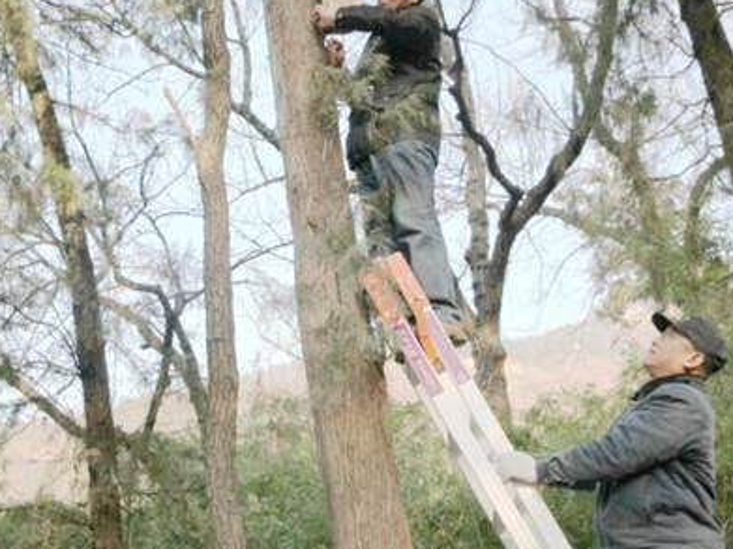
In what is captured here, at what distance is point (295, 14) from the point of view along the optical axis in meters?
3.74

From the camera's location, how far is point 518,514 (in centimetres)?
320

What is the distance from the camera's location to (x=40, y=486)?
267 inches

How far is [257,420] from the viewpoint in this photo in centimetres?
658

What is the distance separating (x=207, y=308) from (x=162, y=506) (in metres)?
1.42

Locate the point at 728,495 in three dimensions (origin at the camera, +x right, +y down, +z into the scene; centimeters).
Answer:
(214, 131, 760)

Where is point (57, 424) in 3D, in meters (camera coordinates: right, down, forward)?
(-1.65, 0.80, 6.67)

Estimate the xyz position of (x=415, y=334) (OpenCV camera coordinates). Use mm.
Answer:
(132, 163, 3434)

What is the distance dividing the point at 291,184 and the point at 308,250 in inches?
8.4

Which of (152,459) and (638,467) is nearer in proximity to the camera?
(638,467)

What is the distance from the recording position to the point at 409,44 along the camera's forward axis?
3705 mm

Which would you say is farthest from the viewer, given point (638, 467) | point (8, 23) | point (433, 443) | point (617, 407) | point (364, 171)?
point (617, 407)

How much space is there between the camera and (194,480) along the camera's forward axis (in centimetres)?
693

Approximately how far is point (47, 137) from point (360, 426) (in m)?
3.74

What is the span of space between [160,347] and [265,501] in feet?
6.80

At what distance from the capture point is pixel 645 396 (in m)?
3.20

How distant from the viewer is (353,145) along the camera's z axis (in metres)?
3.77

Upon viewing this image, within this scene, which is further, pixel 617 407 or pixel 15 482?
pixel 617 407

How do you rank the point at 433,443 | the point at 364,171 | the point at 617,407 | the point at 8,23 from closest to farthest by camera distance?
the point at 364,171
the point at 8,23
the point at 433,443
the point at 617,407

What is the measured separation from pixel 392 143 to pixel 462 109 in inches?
182

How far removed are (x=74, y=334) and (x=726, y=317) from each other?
3.52m

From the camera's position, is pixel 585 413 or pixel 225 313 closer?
pixel 225 313

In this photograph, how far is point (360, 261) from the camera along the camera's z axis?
350 cm
